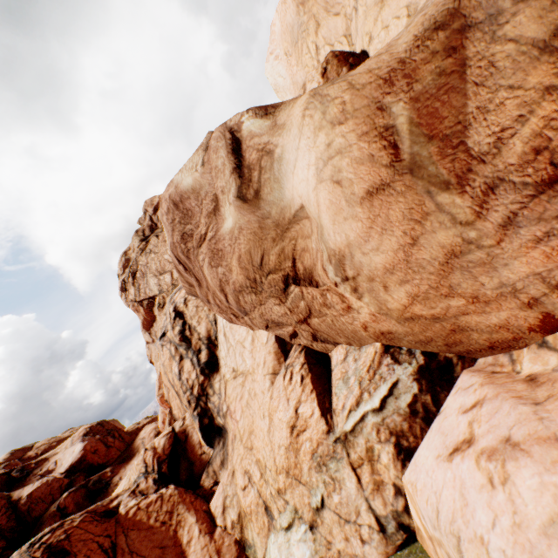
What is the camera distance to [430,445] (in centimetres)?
599

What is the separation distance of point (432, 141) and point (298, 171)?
3075 millimetres

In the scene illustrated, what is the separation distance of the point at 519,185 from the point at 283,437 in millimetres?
8528

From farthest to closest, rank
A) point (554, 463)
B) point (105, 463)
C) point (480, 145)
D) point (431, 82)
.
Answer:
point (105, 463) → point (431, 82) → point (480, 145) → point (554, 463)

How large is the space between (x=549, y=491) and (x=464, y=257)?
3499 millimetres

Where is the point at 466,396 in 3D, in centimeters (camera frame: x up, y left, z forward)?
(-250, -401, 595)

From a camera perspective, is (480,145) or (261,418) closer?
(480,145)

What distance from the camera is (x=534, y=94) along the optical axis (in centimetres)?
458

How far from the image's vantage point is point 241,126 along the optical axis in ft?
29.3

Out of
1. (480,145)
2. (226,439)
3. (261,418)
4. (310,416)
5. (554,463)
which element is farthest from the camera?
(226,439)

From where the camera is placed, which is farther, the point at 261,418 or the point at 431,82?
the point at 261,418

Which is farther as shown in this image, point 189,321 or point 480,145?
point 189,321

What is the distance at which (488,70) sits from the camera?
16.6 feet

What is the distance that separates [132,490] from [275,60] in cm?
2423

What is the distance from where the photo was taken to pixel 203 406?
13.9 metres

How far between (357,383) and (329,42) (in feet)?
44.7

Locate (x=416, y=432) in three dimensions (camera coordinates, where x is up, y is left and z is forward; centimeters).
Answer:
(-354, -318, 645)

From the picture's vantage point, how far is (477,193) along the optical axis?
4.73 metres

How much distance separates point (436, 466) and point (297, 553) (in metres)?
4.87

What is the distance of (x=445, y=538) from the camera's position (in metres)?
4.46

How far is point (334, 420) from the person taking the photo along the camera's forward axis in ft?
25.0

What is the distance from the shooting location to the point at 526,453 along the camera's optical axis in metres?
3.95

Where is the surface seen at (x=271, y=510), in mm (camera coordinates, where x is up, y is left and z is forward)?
(-7195, 230, 8672)
